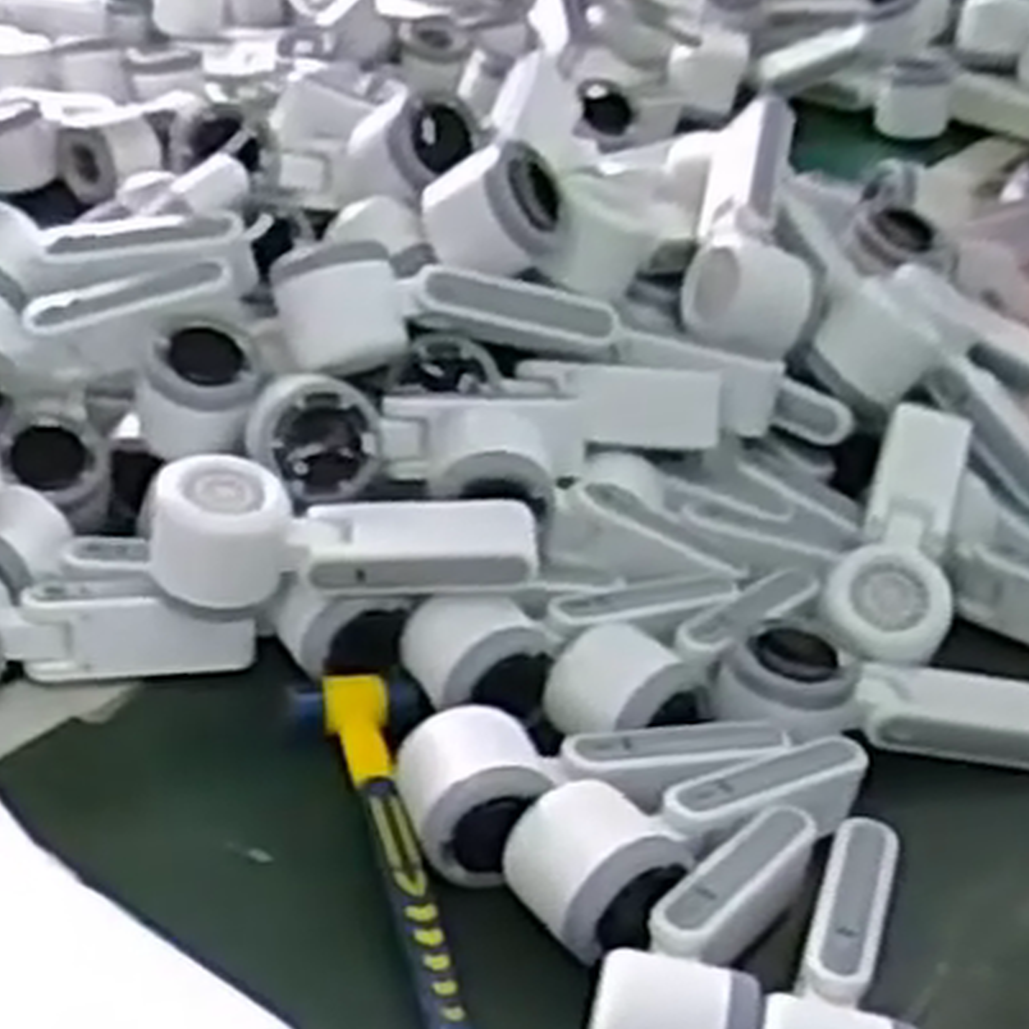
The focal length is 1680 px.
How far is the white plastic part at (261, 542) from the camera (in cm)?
75.1
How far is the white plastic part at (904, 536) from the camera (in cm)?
80.4
